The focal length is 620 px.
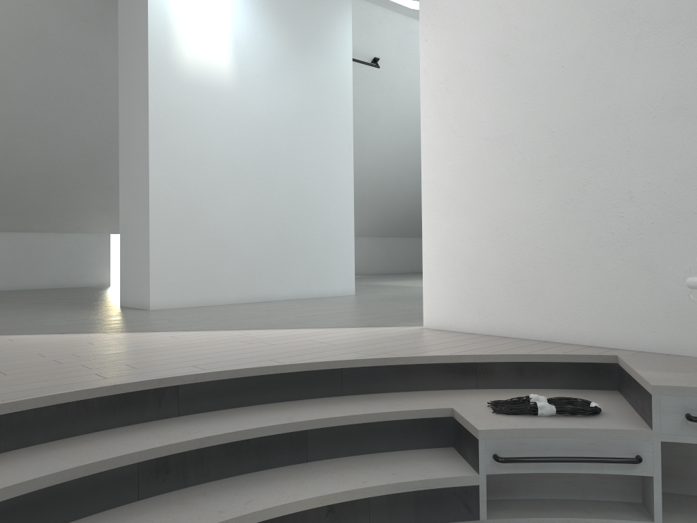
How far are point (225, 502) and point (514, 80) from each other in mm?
2814

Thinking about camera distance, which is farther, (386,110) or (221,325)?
(386,110)

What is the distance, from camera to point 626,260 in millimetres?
3188

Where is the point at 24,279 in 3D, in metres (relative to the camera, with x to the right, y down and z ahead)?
(-5.13, 0.28, 9.77)

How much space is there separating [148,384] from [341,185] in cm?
518

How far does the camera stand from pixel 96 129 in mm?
8638

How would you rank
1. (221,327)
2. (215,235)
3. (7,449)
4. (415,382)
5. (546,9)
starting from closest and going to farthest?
1. (7,449)
2. (415,382)
3. (546,9)
4. (221,327)
5. (215,235)

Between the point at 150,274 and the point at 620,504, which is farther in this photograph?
the point at 150,274

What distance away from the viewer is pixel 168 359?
120 inches

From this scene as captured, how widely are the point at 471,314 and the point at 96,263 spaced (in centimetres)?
834

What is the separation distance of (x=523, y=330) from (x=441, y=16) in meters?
2.11

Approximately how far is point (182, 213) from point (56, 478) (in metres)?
4.29

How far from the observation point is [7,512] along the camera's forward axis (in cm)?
187

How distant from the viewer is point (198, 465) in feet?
7.64

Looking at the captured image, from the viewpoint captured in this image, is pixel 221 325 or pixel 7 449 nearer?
pixel 7 449

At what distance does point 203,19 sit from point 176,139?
1.29m

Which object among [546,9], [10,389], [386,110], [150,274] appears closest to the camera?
[10,389]

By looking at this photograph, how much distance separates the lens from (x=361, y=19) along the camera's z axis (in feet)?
29.5

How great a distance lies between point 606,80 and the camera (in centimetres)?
324

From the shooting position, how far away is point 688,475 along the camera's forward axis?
262 centimetres

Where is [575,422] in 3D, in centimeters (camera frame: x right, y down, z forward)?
(91, 64, 248)

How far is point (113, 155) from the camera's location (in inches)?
362

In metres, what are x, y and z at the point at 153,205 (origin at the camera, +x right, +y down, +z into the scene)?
(-1.85, -0.53, 5.85)
